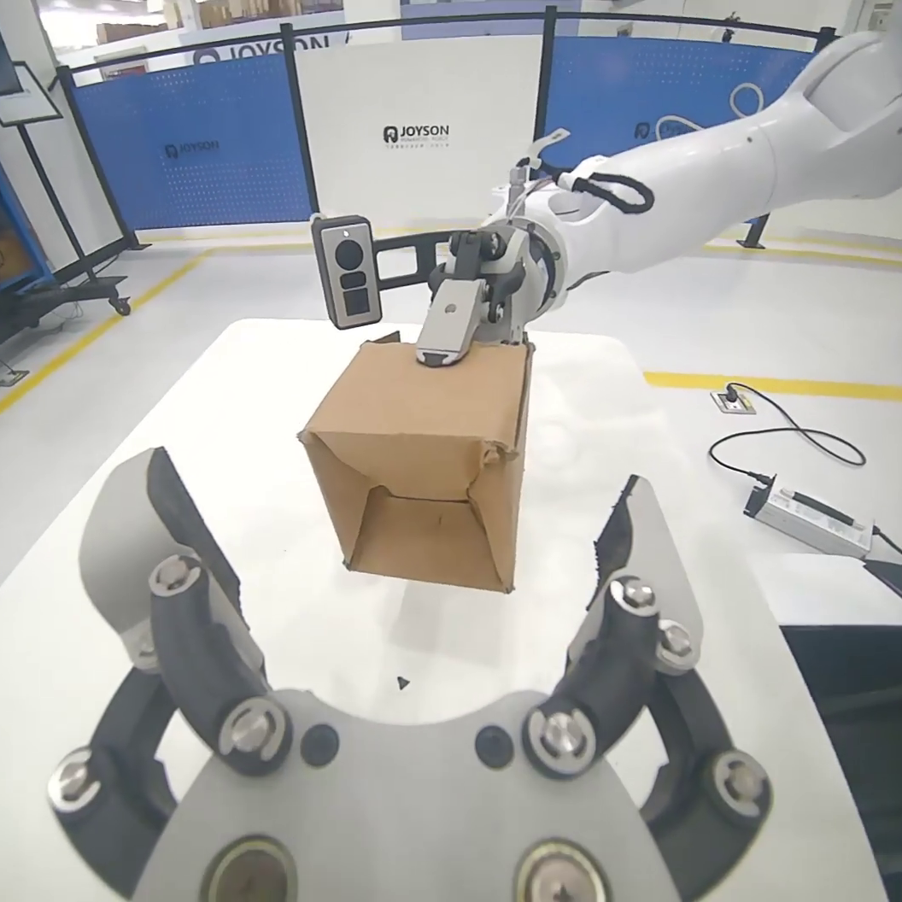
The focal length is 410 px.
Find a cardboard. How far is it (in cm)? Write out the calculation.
Position in the image: (415, 455)
Endpoints: (307, 453), (523, 468)
Size in the image = sqrt((523 - 307)^2 + (468 - 453)^2) = 217 px
True size ≈ 7.8 cm
Depth = focal length * true size / size in the image = 410 * 7.8 / 217 = 14.7 cm
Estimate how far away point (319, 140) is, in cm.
246.6
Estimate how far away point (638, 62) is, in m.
2.004
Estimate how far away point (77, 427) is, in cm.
145.4
